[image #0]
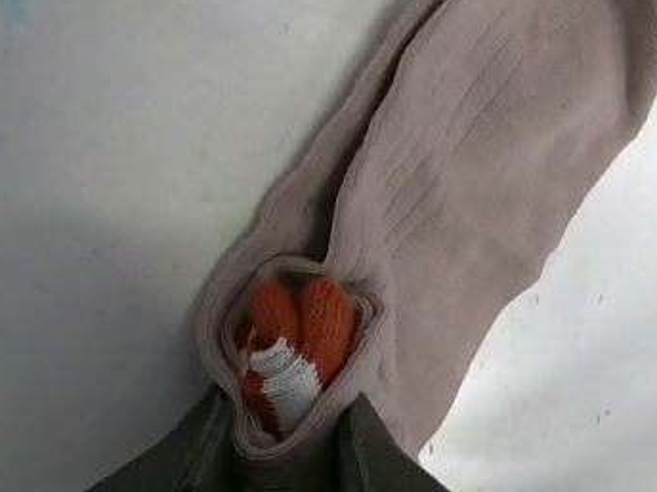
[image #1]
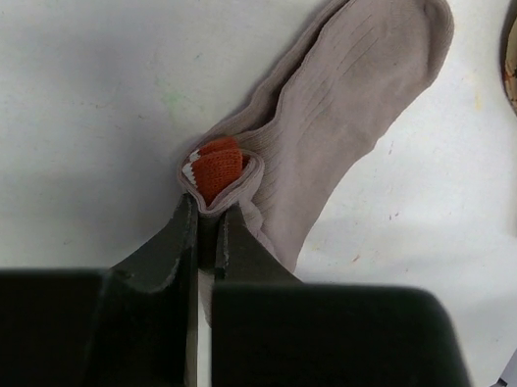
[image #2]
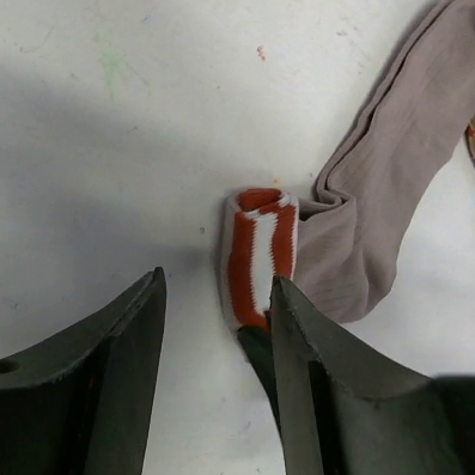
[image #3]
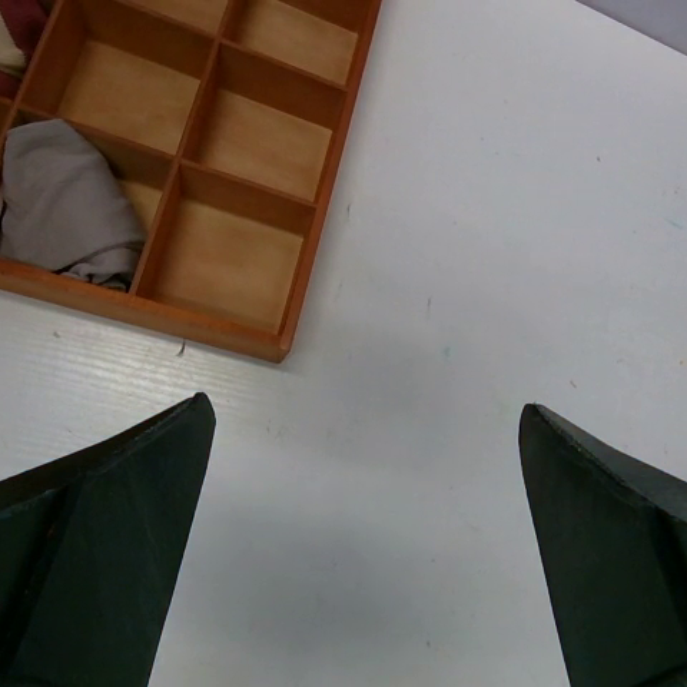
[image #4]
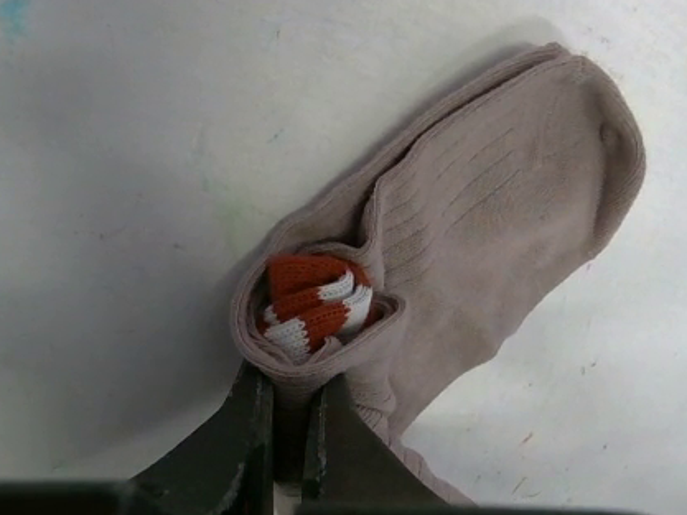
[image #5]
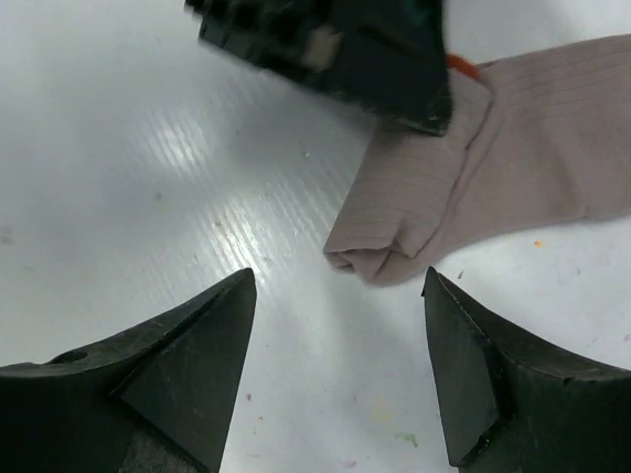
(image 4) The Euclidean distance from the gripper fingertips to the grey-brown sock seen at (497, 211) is 7.3 centimetres.
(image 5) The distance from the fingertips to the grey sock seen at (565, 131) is 13.3 centimetres.
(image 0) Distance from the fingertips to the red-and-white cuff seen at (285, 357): 1.9 centimetres.
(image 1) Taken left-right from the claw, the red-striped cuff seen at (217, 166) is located 0.1 centimetres right.
